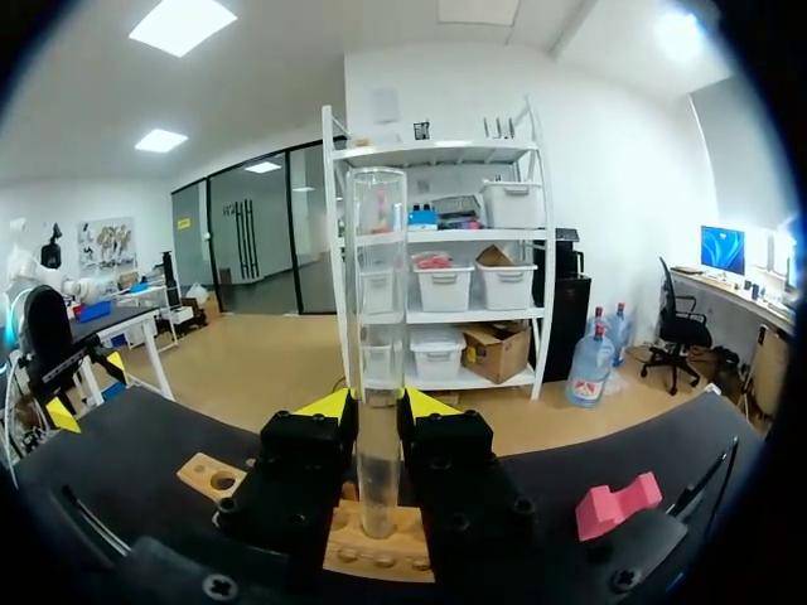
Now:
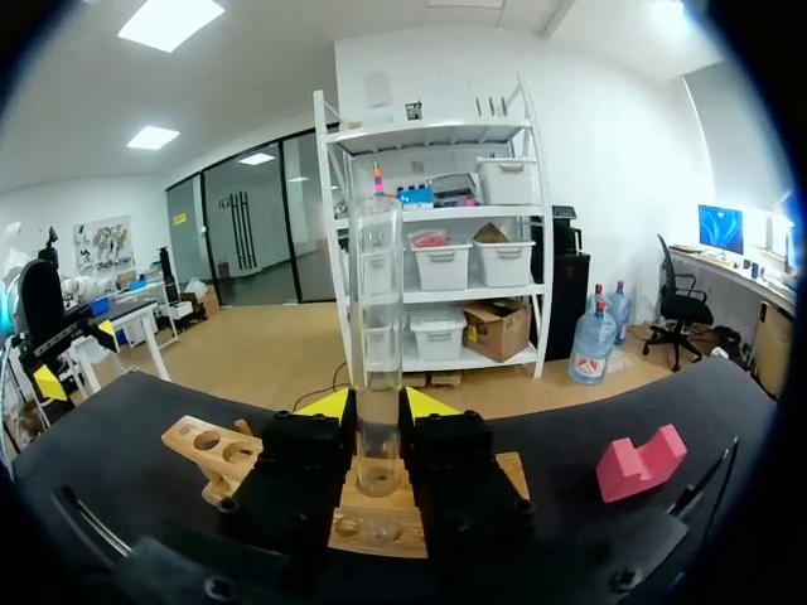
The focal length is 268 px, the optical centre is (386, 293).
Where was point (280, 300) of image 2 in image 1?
[281, 310]
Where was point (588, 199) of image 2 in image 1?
[591, 221]
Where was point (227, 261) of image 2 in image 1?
[230, 268]
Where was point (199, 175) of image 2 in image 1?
[205, 181]
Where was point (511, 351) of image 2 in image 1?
[509, 372]
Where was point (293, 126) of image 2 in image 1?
[300, 137]
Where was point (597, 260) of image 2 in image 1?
[598, 283]
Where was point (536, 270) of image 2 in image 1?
[537, 293]
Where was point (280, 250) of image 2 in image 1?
[283, 259]
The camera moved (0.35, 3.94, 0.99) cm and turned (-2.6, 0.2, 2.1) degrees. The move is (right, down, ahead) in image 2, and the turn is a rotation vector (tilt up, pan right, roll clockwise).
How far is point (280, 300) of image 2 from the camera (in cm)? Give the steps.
Match in image 1: (281, 310)
Lens distortion: small
Corrected for the turn = (281, 310) rotated by (2.6, -0.2, -2.1) degrees = (281, 302)
Disparity in y = 302 - 300 = 2 px, too small to triangulate
Estimated depth ~ 358.4 cm
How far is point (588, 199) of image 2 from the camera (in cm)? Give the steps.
Match in image 1: (591, 221)
Lens distortion: too large to triangulate
Estimated depth ~ 142.7 cm
